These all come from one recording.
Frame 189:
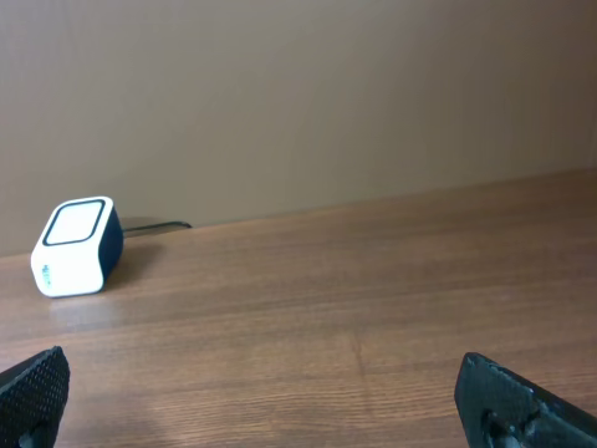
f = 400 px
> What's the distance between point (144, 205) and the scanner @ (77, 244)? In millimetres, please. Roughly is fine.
About 153 millimetres.
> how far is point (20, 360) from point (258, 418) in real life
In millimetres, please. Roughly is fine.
About 267 millimetres.
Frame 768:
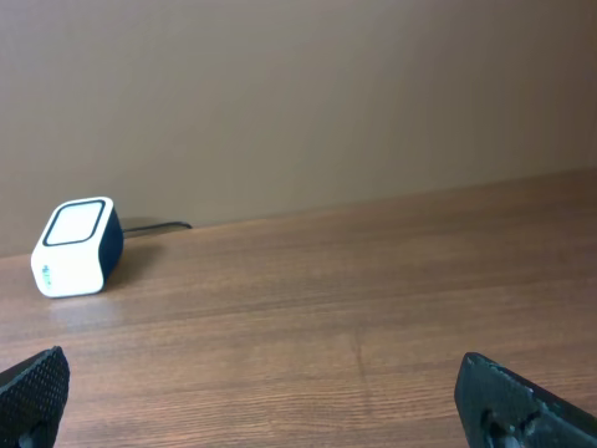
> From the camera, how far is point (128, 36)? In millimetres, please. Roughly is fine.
About 508 millimetres.
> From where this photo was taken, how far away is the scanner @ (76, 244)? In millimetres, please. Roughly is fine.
About 474 millimetres.
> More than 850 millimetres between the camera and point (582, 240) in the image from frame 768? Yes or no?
No.
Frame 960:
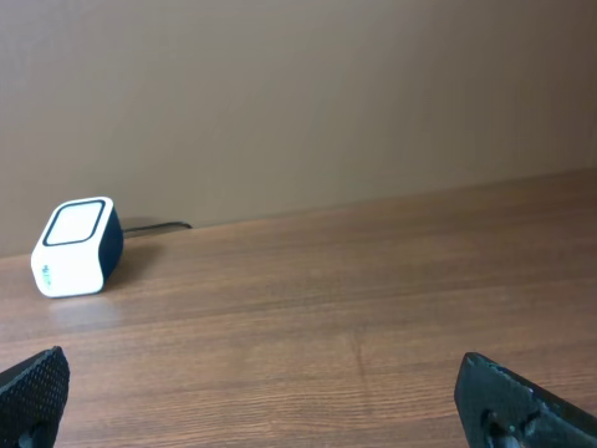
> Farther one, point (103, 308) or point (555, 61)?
Point (555, 61).
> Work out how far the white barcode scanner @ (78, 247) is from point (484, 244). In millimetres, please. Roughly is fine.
About 484 millimetres.
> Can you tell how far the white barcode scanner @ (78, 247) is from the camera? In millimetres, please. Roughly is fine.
About 471 millimetres.
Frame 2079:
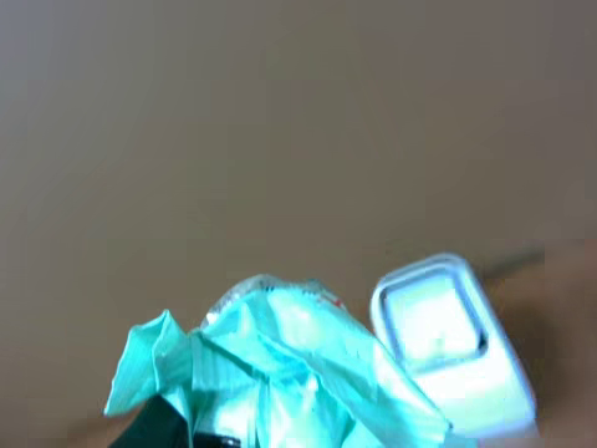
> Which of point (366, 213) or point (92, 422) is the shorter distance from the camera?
Point (366, 213).
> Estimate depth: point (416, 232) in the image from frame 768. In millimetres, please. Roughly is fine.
About 535 millimetres.
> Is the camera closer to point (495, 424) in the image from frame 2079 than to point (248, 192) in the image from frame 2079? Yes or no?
Yes.
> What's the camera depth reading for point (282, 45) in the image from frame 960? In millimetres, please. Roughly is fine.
About 534 millimetres.
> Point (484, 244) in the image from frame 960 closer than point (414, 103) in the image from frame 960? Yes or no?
Yes.
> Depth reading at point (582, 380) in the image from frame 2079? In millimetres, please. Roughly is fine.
About 332 millimetres.
